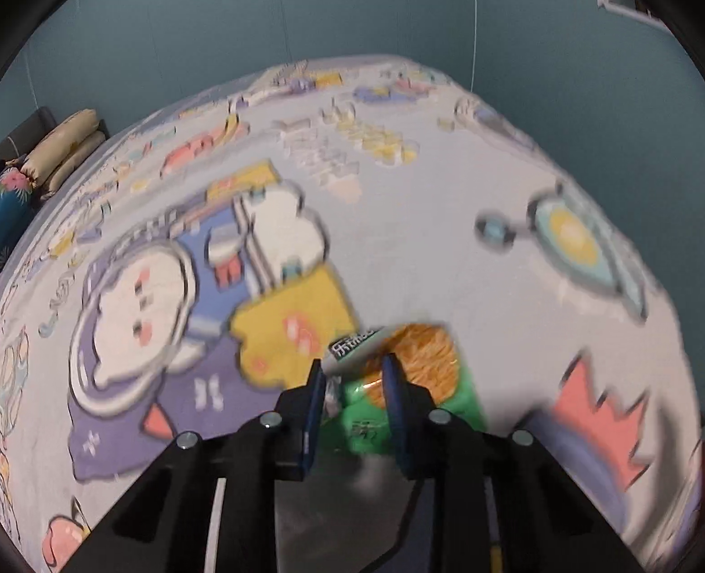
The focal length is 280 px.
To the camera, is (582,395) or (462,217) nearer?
(582,395)

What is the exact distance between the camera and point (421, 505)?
89 millimetres

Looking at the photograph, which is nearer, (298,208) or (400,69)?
(298,208)

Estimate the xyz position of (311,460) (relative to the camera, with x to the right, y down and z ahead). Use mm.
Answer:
(-12, 51, 70)

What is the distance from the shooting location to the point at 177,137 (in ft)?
1.397

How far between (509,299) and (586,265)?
0.085 meters

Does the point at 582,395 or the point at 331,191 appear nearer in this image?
the point at 582,395

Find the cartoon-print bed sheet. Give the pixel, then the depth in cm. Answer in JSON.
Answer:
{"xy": [419, 216], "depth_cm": 18.7}

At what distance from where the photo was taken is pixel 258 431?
0.224 ft

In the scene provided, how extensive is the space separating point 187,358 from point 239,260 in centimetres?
7.6

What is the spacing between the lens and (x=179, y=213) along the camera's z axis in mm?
234

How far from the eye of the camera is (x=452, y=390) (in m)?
0.111

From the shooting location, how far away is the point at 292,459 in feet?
0.208

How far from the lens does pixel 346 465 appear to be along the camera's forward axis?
10.4 centimetres

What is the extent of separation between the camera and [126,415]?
11.8 centimetres

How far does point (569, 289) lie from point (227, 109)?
0.659 meters

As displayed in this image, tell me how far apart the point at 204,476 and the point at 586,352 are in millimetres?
187

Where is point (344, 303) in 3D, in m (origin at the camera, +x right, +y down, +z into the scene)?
(-0.004, 0.009, 0.152)

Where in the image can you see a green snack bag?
(415, 374)
